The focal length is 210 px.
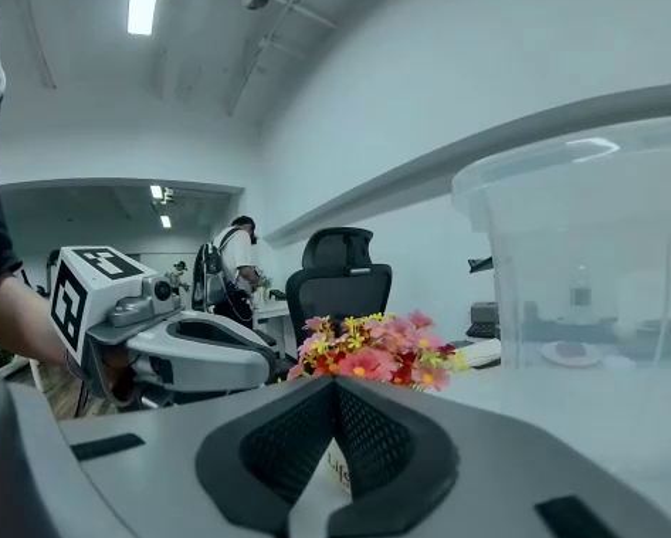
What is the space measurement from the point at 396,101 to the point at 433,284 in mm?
974

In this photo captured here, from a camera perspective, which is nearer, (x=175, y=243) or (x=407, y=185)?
(x=407, y=185)

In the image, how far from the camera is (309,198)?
1.620 meters

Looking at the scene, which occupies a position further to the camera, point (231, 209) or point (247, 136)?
point (231, 209)

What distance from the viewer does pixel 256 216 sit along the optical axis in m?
2.530

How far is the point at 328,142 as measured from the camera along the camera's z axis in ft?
4.587

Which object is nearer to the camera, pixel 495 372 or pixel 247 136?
pixel 495 372

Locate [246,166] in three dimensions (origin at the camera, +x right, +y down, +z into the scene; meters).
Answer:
(-1.124, -1.292, 2.453)

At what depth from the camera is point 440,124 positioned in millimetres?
774

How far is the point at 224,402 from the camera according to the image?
2.83 inches

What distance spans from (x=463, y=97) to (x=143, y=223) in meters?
6.140

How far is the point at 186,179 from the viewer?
6.745 ft

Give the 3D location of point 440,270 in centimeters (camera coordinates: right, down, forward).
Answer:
(51.5, 0.6, 99.0)

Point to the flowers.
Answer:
[379, 347]

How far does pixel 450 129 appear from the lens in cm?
74.3

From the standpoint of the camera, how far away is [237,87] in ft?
6.434

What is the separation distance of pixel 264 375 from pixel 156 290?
0.427 feet

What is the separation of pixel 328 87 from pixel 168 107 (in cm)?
205.5
